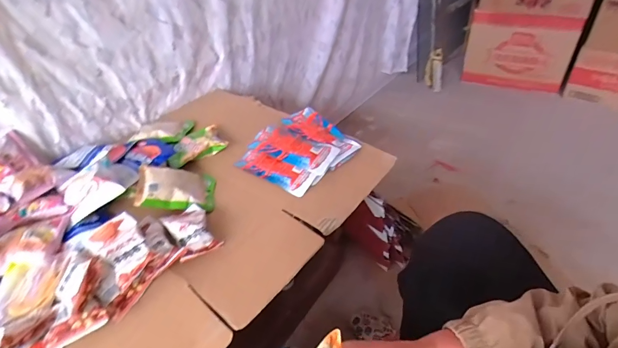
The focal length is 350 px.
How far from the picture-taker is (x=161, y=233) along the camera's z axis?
594 millimetres

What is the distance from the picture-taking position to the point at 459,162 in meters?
1.789

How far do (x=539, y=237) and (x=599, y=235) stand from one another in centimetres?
22.9

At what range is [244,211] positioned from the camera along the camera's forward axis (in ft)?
2.280

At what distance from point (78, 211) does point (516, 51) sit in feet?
6.021

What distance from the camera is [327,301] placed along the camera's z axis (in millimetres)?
1014

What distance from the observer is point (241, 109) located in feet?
3.289

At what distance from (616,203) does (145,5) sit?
6.441 feet

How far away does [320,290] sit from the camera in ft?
3.298

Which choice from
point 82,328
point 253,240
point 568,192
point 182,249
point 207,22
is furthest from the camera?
point 568,192

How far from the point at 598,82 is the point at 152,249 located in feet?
6.314

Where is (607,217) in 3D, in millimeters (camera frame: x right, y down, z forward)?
(1314, 189, 1533)

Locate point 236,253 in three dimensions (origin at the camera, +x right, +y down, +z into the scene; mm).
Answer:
(-129, 141, 619)

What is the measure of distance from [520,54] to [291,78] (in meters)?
1.116

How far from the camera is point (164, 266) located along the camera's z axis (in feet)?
1.820

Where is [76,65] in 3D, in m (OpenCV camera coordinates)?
(-0.521, -0.242, 0.782)

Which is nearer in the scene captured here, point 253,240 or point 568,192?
point 253,240

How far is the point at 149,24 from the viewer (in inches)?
34.26

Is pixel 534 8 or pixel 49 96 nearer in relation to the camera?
pixel 49 96

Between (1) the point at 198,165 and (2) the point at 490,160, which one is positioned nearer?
(1) the point at 198,165

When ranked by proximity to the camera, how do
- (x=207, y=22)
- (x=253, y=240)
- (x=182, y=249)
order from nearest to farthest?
(x=182, y=249) < (x=253, y=240) < (x=207, y=22)

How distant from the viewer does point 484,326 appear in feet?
1.147

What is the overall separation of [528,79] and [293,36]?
1.208m
